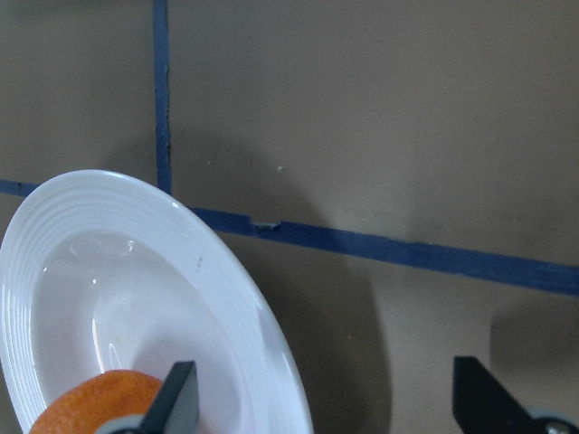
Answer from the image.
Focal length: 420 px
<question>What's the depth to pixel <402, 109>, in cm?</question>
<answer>15.4</answer>
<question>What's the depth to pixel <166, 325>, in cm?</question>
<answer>22.1</answer>
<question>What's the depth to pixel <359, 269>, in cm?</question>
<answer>17.1</answer>
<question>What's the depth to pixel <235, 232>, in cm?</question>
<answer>19.9</answer>
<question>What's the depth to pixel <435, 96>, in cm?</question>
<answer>14.7</answer>
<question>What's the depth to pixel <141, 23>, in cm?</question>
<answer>21.0</answer>
